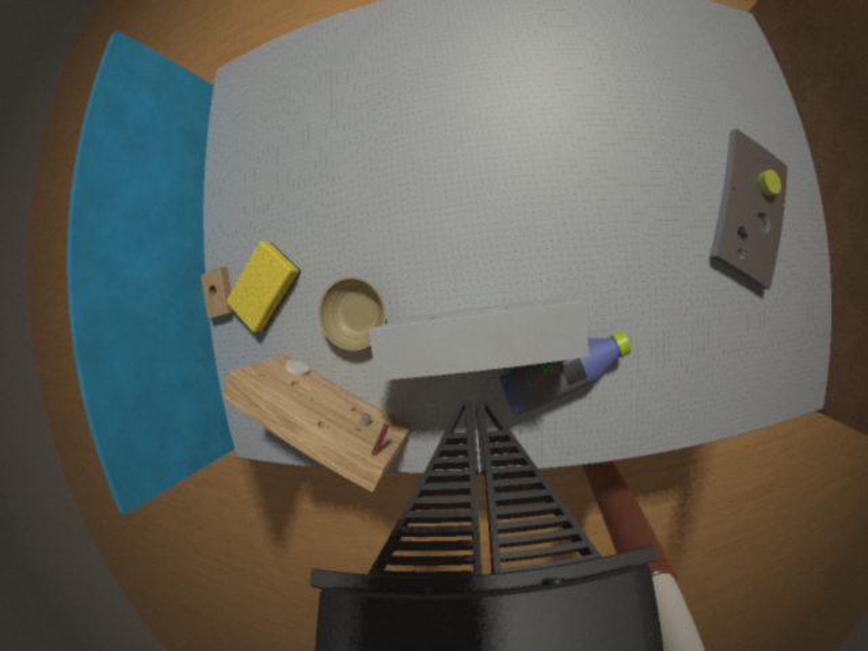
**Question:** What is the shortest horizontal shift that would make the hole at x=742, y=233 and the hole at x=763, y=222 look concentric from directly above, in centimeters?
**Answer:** 5.2

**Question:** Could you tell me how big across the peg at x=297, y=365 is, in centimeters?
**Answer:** 3.4

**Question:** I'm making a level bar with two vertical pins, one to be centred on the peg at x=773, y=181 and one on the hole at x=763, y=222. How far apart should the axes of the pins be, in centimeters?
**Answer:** 6.4

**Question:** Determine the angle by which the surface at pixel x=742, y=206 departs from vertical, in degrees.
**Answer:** 90

